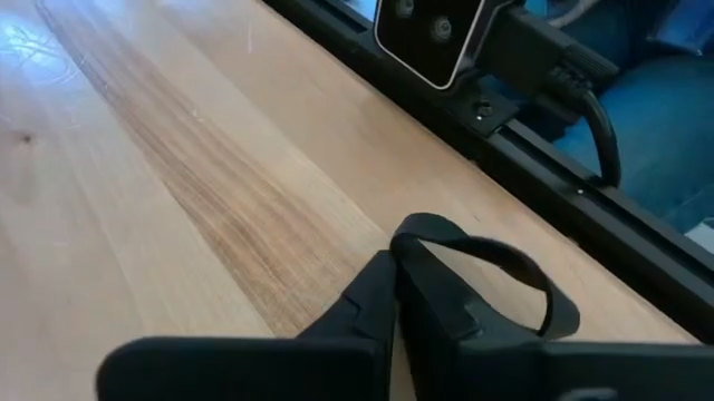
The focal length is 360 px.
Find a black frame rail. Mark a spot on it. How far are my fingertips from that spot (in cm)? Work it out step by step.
Where the fingertips would meet: pixel (393, 267), depth ≈ 11.0 cm
Black frame rail: pixel (663, 265), depth ≈ 11.5 cm
Ahead = object depth − fingertip depth = 11.5 − 11.0 = 0.5 cm
Right of the fingertips ≈ 8.8 cm
Down from the fingertips ≈ 0.1 cm
Straight-line distance = √(ahead² + right² + down²) = √(0.5² + 8.8² + 0.1²) = 8.8 cm
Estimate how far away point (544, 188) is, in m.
0.130
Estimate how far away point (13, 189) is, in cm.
12.4
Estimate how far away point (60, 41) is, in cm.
16.7
